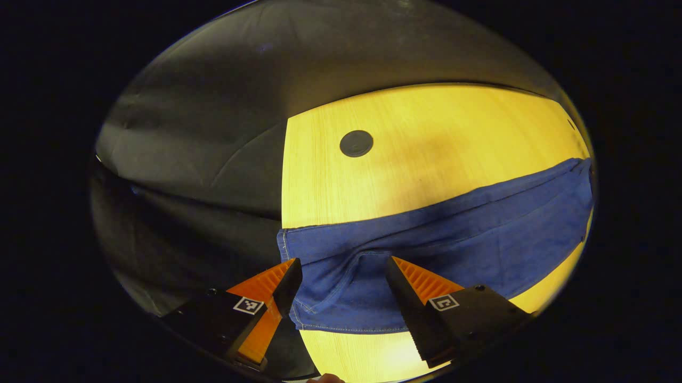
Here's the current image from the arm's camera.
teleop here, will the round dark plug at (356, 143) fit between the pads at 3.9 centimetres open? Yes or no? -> no
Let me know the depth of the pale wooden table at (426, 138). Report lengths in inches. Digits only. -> 9.3
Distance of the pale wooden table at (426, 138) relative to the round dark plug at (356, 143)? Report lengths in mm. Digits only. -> 118
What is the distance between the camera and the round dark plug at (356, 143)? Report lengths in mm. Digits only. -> 278
